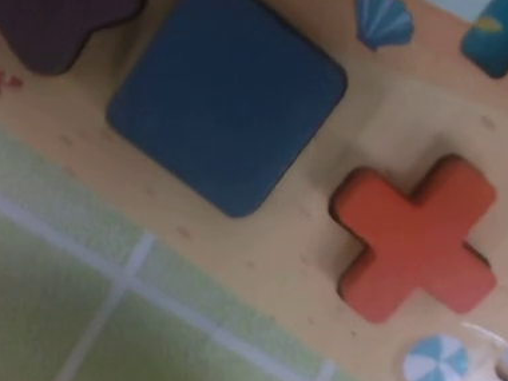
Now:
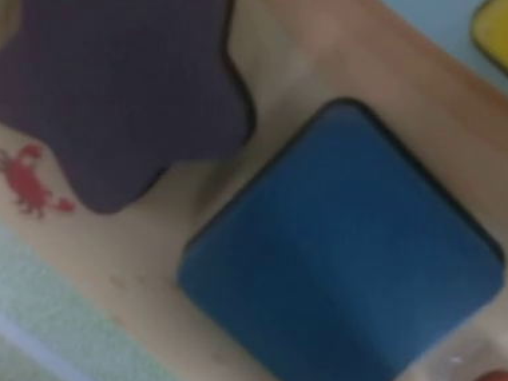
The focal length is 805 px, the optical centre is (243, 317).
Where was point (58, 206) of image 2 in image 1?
[10, 83]
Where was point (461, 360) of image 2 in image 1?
[331, 162]
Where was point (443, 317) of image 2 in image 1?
[306, 122]
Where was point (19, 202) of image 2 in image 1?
out of view
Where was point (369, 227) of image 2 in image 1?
[241, 59]
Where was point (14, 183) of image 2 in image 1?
out of view
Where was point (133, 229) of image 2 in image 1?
[70, 93]
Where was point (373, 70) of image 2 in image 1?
out of view
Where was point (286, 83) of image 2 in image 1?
out of view
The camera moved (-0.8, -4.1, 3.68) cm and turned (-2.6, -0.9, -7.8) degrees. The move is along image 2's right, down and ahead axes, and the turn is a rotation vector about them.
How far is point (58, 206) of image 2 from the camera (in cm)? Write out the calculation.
Same point in image 1: (10, 83)
Lens distortion: small
With the camera's turn undone = (10, 83) rotated by (2.6, 0.9, 7.8) degrees = (57, 15)
Shift in y = 15 - 206 = -191 px
Pixels from centre = 15 - 317 = -302 px
Depth = (focal length * move down - pixels from centre * move ahead) / shift = (805 * (-4.1) - (-302) * 3.68) / (-191) = (-3300.5 - (-1111.36)) / (-191) = -2189.14 / (-191) = 11.5 cm
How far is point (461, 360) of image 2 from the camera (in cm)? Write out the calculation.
Same point in image 1: (331, 162)
Lens distortion: small
With the camera's turn undone = (331, 162) rotated by (2.6, 0.9, 7.8) degrees = (368, 138)
Shift in y = 138 - 360 = -222 px
Pixels from centre = 138 - 317 = -179 px
Depth = (focal length * move down - pixels from centre * move ahead) / shift = (805 * (-4.1) - (-179) * 3.68) / (-222) = (-3300.5 - (-658.72)) / (-222) = -2641.78 / (-222) = 11.9 cm
